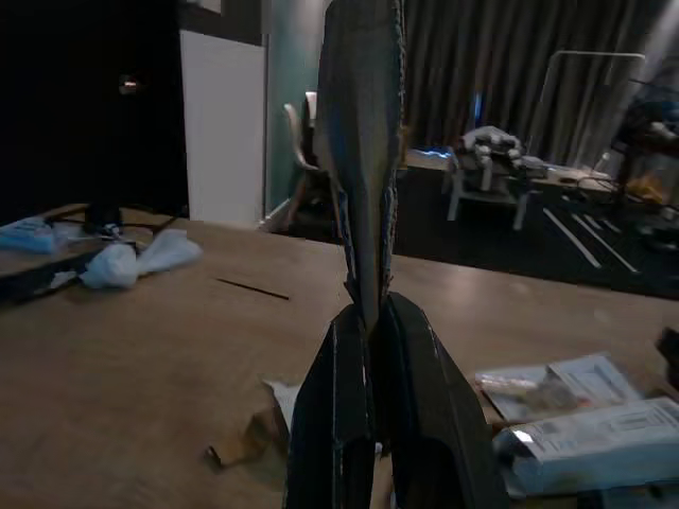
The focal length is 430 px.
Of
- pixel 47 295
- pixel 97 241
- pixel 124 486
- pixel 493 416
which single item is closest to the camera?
pixel 124 486

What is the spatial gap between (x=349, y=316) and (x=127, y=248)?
1.394 feet

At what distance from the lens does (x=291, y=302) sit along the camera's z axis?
439 millimetres

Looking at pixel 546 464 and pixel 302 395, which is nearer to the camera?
pixel 302 395

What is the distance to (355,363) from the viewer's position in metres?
0.076

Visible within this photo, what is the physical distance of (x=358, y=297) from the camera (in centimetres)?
9.2

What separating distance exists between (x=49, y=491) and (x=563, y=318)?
452mm

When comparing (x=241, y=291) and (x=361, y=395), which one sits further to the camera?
(x=241, y=291)

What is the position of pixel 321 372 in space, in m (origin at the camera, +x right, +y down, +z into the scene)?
(-0.003, 0.022, 0.077)

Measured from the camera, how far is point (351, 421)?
0.065m

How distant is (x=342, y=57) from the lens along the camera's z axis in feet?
0.312

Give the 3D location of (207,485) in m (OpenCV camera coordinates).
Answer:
(-0.073, 0.130, 0.240)

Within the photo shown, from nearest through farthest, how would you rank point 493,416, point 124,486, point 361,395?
point 361,395
point 124,486
point 493,416

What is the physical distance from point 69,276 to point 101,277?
0.127ft

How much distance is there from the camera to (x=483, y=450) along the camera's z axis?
0.214 feet

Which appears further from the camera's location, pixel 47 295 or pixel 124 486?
pixel 47 295

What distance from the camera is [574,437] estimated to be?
25.8 cm

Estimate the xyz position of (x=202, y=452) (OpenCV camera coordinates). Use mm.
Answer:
(-82, 122, 260)

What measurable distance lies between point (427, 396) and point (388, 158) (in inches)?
1.96

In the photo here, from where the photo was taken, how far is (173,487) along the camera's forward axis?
237 millimetres

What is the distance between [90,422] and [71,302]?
0.170 m

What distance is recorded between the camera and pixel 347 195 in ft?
0.307

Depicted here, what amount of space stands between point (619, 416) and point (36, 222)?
614 millimetres
